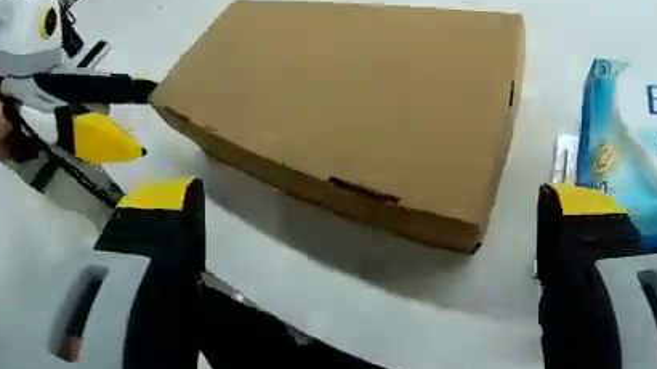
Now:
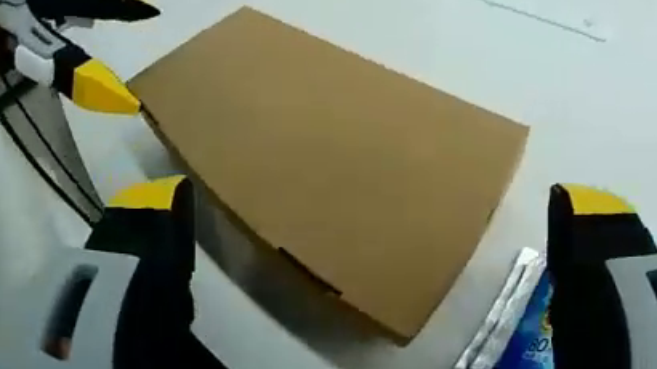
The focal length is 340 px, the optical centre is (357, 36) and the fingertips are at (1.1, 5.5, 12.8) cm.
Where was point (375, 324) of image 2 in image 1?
[440, 228]
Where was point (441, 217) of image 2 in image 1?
[466, 108]
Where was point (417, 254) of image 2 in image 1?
[456, 146]
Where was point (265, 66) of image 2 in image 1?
[269, 40]
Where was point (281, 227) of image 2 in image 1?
[326, 161]
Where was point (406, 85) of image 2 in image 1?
[404, 13]
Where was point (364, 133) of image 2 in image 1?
[375, 62]
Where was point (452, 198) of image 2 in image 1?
[470, 90]
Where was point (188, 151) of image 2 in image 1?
[224, 130]
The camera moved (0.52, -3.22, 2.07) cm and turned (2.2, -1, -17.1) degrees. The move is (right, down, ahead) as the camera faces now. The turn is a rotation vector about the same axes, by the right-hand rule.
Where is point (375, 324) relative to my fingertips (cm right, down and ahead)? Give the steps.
Same point in image 1: (440, 228)
Lens distortion: too large to triangulate
Depth by eye ≈ 12.0 cm
Right of the camera ≈ 0.9 cm
Down from the camera ≈ 14.0 cm
Offset = (right, down, depth) - fingertips = (0.9, 14.0, 12.0) - (1.1, 5.5, 12.8) = (-0.2, 8.5, -0.8) cm
Between the fingers? no
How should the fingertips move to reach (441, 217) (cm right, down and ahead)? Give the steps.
Same point in image 1: (466, 108)
Lens distortion: too large to triangulate
Depth by eye ≈ 15.9 cm
Right of the camera ≈ 4.5 cm
Down from the camera ≈ 9.7 cm
Offset = (right, down, depth) - fingertips = (4.5, 9.7, 15.9) - (1.1, 5.5, 12.8) = (3.4, 4.2, 3.1) cm
Between the fingers? no
